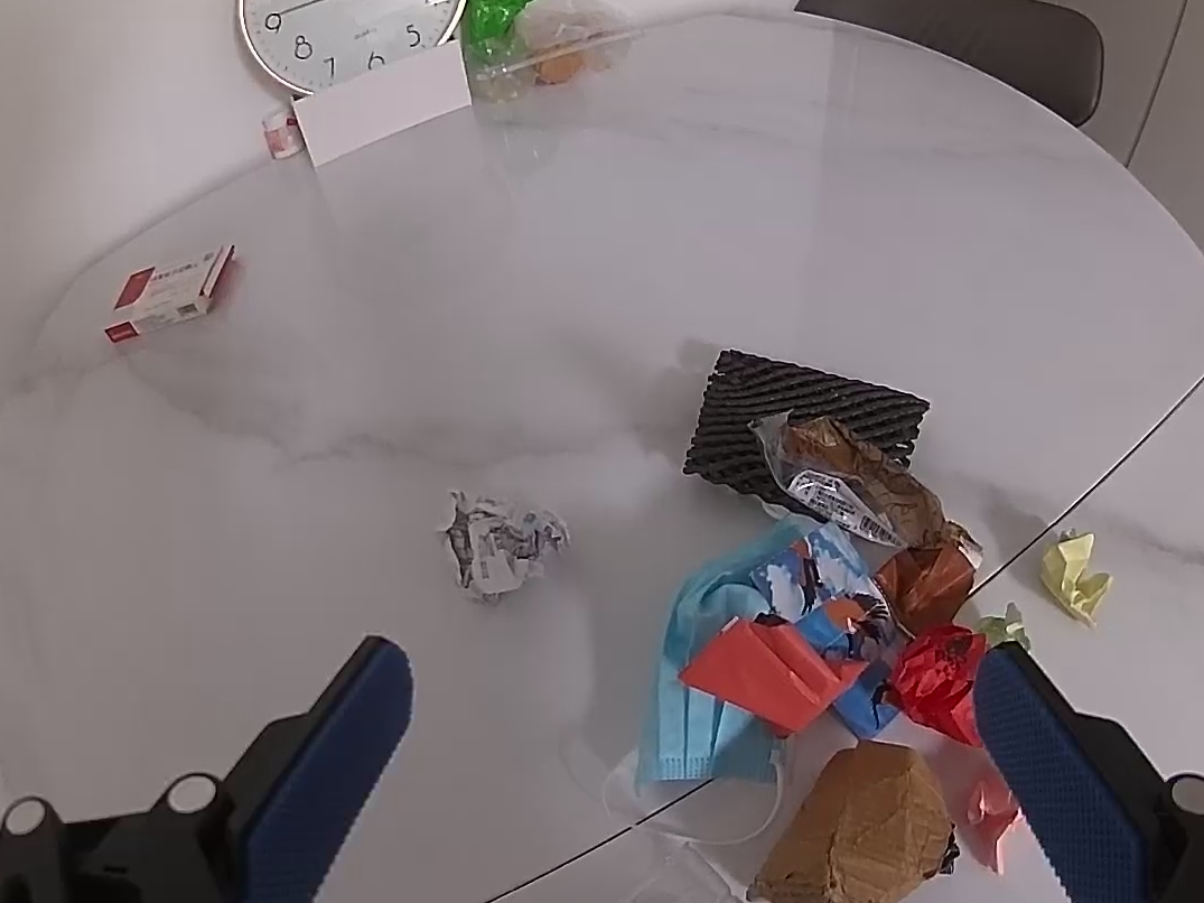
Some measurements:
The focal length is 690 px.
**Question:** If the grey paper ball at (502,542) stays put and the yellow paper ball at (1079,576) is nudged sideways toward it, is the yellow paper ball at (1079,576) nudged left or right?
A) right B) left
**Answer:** B

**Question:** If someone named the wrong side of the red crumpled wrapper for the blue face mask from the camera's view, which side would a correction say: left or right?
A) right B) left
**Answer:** B

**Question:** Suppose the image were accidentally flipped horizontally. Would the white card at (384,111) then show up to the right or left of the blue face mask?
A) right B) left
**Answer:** A

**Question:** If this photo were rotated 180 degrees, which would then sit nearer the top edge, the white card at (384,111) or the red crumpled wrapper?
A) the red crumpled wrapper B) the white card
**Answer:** A

